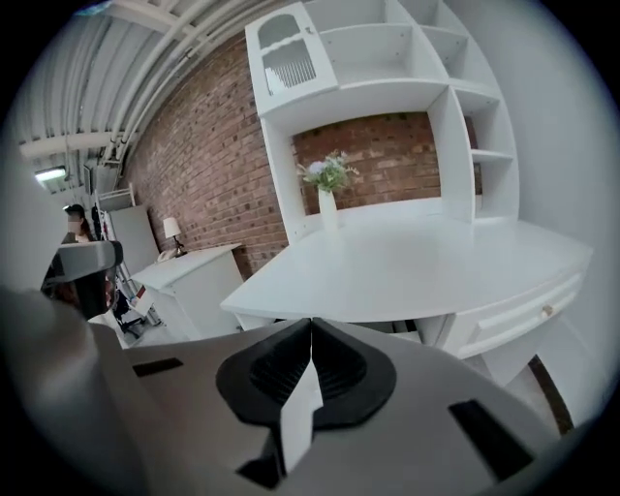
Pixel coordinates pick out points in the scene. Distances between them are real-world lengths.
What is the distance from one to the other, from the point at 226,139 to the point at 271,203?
59.9 cm

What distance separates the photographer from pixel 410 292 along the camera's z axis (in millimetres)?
193

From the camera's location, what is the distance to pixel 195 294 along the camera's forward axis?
0.646m

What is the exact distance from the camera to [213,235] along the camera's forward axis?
1.105 m

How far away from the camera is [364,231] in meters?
0.554

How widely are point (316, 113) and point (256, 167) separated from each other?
1.646ft

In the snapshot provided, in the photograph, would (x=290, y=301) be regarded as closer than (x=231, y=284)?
Yes

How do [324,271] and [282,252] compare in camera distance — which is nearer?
[324,271]

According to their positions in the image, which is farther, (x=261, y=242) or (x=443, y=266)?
(x=261, y=242)

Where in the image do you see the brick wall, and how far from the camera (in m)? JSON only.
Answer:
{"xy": [213, 145], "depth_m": 0.832}

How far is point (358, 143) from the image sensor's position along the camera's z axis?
0.642m

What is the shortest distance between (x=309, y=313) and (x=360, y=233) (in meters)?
0.406

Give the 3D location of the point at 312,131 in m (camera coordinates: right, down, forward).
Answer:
(0.003, -0.630, 0.670)

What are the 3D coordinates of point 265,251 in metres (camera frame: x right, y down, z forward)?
(-0.327, 0.028, 1.015)

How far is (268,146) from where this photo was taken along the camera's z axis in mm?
471

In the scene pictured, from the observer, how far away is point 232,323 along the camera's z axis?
0.849 metres

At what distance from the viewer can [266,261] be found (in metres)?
1.042

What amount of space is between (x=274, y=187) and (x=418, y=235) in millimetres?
789
